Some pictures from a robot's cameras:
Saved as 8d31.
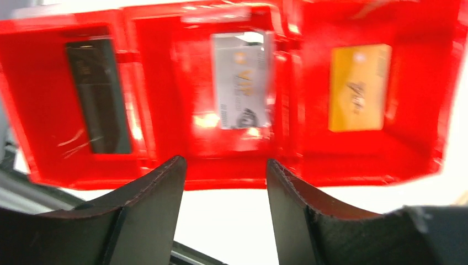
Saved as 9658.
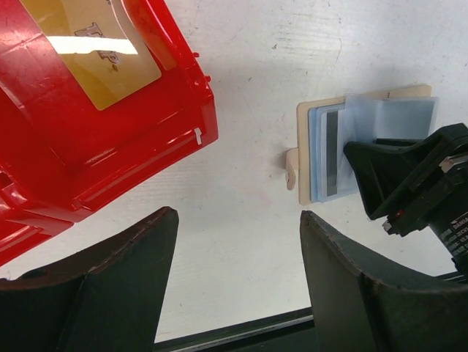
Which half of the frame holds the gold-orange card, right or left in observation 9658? left
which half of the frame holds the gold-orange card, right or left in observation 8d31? right
